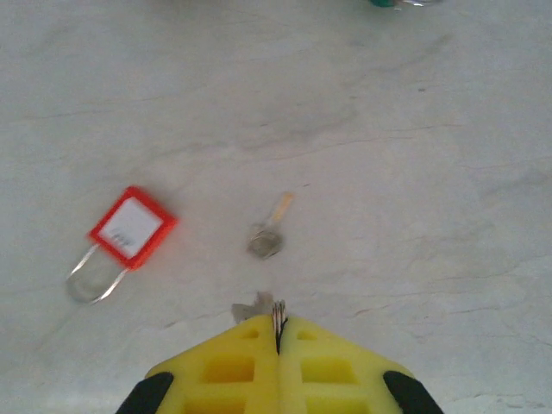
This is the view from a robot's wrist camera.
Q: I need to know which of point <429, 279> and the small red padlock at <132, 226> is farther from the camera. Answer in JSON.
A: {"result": "point <429, 279>"}
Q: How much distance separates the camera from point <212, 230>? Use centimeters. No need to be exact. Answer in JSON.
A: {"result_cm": 25}
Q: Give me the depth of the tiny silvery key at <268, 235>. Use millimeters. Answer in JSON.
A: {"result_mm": 247}
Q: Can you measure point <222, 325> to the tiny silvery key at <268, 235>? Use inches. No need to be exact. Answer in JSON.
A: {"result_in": 3}
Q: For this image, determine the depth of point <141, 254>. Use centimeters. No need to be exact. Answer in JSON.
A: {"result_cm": 22}
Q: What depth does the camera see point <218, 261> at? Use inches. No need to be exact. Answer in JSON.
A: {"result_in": 10}
